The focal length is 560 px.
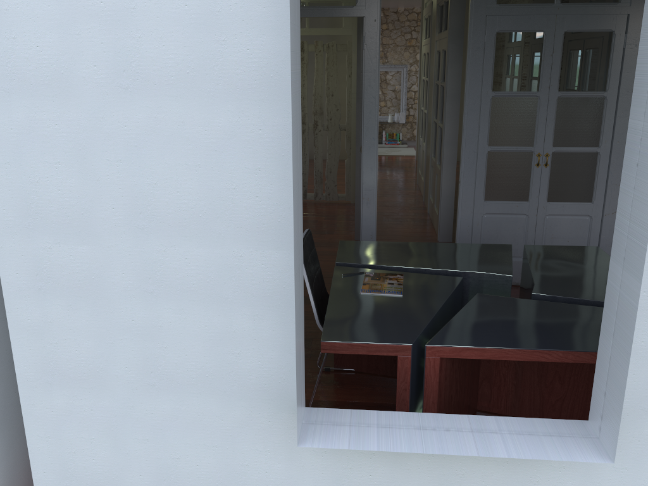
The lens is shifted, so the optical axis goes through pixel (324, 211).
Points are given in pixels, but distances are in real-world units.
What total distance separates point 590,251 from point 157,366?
2.84 meters

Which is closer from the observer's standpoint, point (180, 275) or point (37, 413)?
point (180, 275)

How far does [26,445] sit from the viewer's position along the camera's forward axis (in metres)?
2.46

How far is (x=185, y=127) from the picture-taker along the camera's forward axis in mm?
1722

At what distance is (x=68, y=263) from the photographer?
1.87m

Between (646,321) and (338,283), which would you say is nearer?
(646,321)

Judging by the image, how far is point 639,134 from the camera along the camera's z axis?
5.06 feet

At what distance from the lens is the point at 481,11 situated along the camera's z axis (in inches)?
166

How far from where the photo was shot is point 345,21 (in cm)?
701

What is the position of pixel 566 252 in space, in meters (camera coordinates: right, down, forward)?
(1.56, 0.26, 3.59)

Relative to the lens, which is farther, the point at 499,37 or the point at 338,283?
the point at 499,37

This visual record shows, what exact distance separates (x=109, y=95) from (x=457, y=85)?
439 centimetres

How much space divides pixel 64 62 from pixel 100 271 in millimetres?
676

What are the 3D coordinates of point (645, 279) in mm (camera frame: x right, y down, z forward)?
(987, 208, 1722)

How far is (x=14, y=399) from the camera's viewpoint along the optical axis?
2373 mm

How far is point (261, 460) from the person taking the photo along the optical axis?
2.01m

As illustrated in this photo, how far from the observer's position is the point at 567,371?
2852mm

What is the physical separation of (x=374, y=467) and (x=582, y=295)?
5.14ft

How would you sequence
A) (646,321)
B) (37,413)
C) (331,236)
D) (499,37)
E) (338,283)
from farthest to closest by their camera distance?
(331,236), (499,37), (338,283), (37,413), (646,321)

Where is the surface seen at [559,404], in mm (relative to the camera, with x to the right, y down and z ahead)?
(1220, 1002, 2908)

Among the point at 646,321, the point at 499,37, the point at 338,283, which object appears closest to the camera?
the point at 646,321

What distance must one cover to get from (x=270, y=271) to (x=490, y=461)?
101 centimetres

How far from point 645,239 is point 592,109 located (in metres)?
3.24
